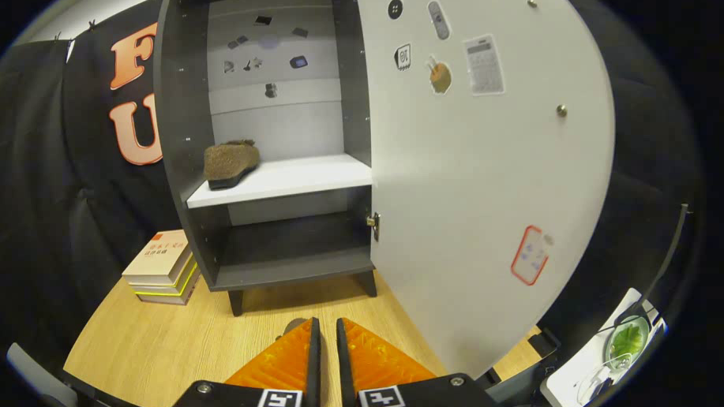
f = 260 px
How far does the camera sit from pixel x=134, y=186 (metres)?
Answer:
0.608 metres.
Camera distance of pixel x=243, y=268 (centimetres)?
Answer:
45.9 centimetres.
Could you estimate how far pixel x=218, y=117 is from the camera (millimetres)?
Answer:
557 millimetres.
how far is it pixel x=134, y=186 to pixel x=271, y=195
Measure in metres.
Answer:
0.631 metres.
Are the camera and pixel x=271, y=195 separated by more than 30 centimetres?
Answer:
Yes.
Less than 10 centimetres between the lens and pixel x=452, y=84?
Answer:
No.
